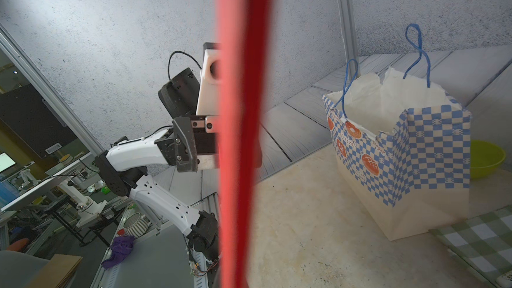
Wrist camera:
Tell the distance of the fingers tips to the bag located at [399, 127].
385 mm

